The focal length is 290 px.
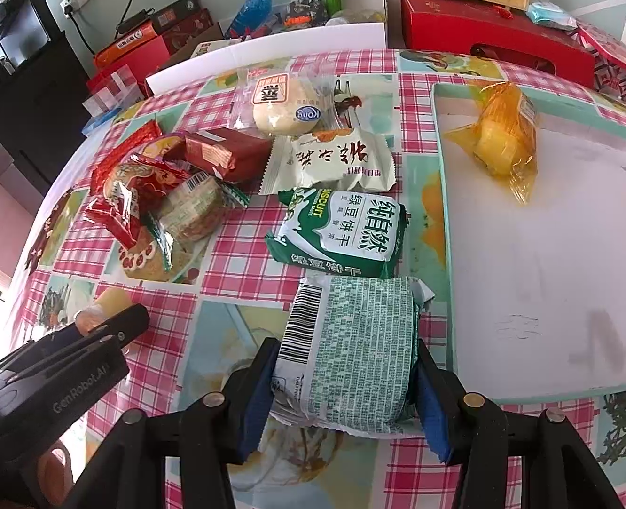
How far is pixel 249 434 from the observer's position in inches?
2.76

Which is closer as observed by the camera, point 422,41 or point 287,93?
point 287,93

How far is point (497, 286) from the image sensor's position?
0.443ft

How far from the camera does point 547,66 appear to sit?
267 millimetres

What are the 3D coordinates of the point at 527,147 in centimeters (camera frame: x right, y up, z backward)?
(13.1, 7.0, -13.5)

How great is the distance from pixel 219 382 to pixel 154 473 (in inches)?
3.79

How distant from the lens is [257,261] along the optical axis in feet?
0.592

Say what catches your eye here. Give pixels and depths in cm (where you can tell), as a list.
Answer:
- blue bottle (252, 10)
- table stand red boxes (496, 45): 28.2 cm
- white tray (570, 313): 11.3 cm
- green biscuit pack (354, 350): 9.9 cm
- orange-wrapped snack (504, 134): 13.9 cm

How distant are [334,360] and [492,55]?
1.539 ft

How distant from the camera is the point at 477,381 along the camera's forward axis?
115 mm

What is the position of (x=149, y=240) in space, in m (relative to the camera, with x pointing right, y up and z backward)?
(-0.138, 0.013, -0.215)

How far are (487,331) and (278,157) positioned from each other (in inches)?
6.90

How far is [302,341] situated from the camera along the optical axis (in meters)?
0.105

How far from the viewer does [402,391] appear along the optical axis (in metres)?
0.087

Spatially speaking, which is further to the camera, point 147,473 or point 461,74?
point 461,74

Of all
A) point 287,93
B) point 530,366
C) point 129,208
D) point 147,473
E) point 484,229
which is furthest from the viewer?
point 287,93

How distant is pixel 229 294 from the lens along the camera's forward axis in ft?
0.566

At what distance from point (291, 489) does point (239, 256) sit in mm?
142
